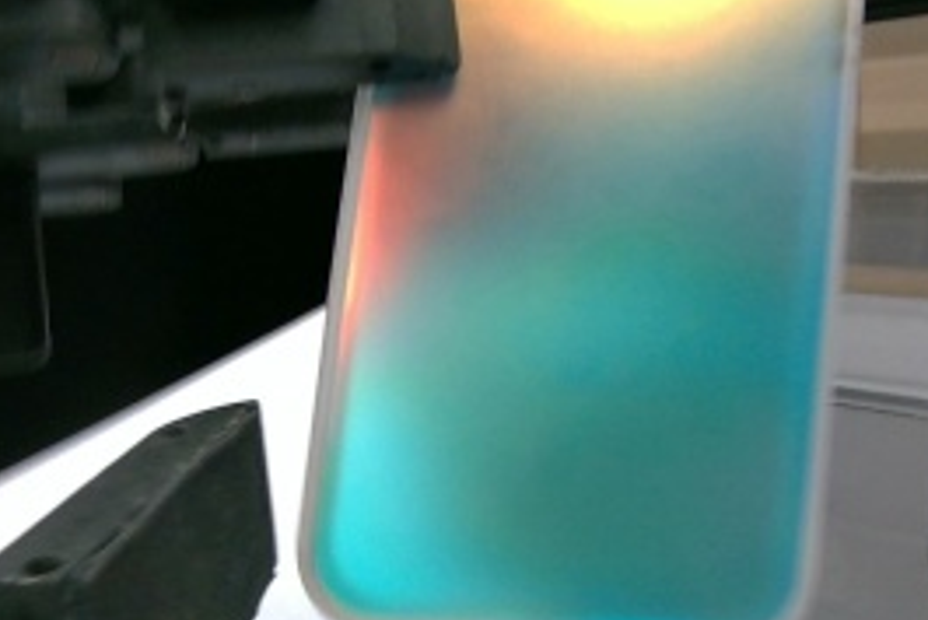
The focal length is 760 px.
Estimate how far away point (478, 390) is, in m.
0.090
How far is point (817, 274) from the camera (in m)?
0.089
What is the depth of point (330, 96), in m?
0.094
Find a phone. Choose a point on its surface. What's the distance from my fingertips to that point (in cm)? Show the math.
Where the fingertips would meet: pixel (598, 429), depth: about 11.2 cm
Phone: pixel (569, 453), depth: about 8.9 cm
Forward = object depth - fingertip depth = 8.9 - 11.2 = -2.3 cm
Right of the fingertips: about -0.5 cm
Down from the fingertips: about 0.1 cm
Total distance = sqrt(forward^2 + right^2 + down^2) = sqrt((-2.3)^2 + (-0.5)^2 + 0.1^2) = 2.4 cm
